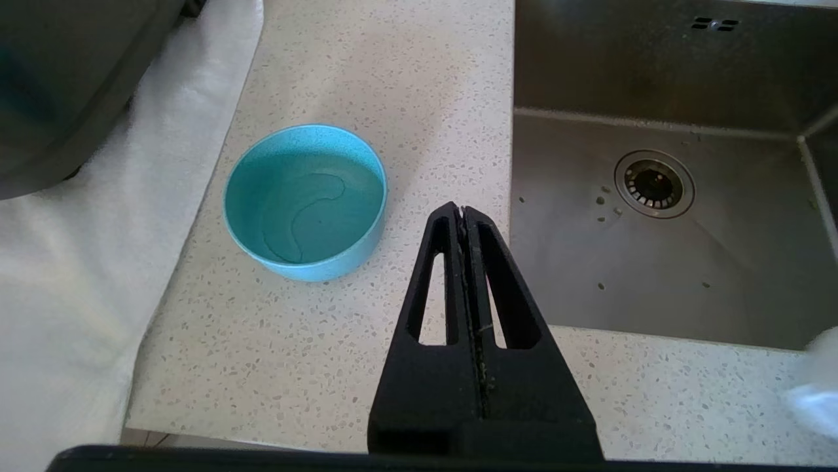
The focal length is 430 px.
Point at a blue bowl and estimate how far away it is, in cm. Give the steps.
Position in the image: (304, 200)
Endpoints: (298, 281), (310, 124)
Size in the image = √((310 - 298)² + (281 - 124)²) = 157 px
True size ≈ 11.3 cm
Distance from the camera = focal length × true size / size in the image = 430 × 11.3 / 157 = 30.9 cm
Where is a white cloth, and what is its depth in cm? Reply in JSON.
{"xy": [66, 282], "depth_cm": 31.6}
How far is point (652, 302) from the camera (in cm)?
56.7
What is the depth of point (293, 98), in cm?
39.9
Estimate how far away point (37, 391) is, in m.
0.288
